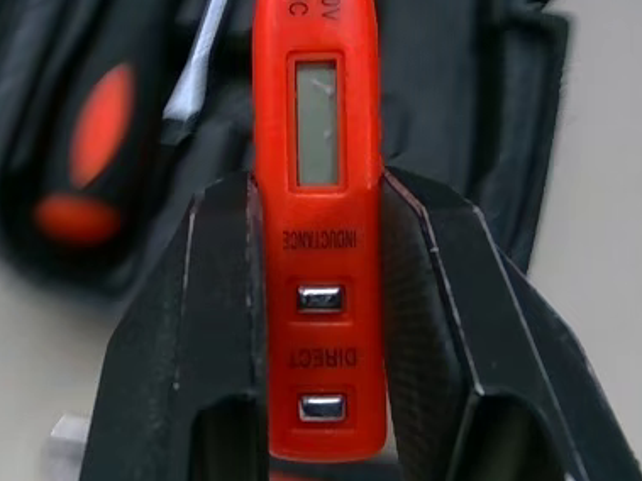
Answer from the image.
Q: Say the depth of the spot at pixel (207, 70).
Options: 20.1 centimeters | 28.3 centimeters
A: 20.1 centimeters
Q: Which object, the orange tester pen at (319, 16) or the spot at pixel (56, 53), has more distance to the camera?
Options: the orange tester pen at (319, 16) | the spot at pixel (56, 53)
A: the spot at pixel (56, 53)
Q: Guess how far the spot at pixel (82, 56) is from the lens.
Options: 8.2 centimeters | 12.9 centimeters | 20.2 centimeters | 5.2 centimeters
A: 20.2 centimeters
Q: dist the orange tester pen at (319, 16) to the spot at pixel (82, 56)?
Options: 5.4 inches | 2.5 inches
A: 5.4 inches
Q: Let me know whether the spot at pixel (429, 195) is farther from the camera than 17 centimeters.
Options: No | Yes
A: No
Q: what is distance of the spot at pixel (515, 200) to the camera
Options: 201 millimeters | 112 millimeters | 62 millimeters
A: 201 millimeters
